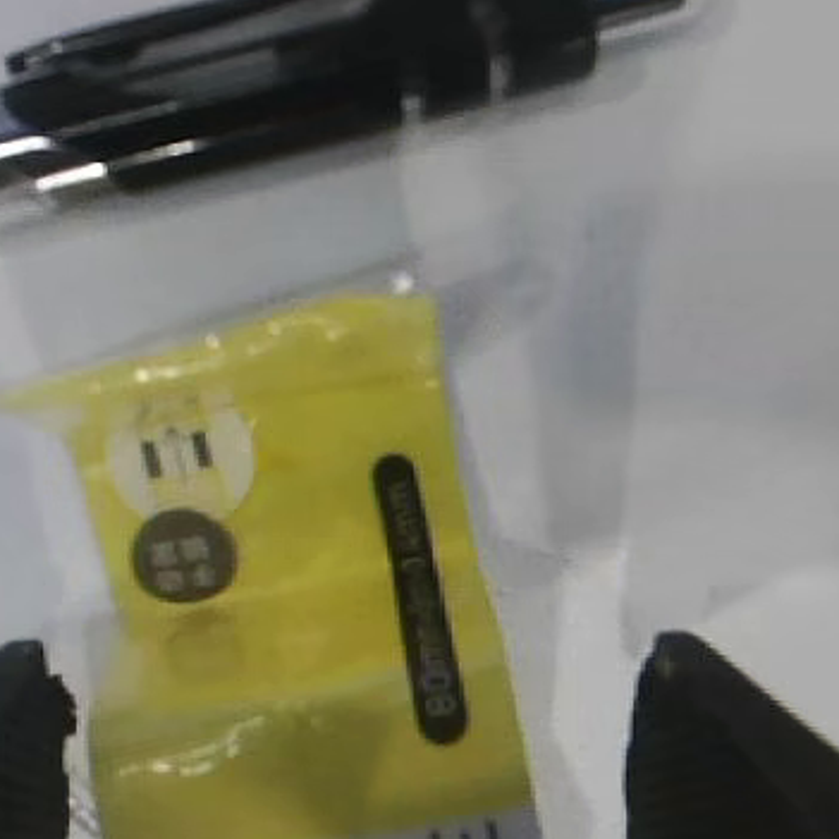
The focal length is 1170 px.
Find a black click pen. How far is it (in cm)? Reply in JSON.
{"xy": [436, 17], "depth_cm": 9.6}
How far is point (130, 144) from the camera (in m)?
0.097
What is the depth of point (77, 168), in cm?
9.7
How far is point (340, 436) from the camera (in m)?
0.118
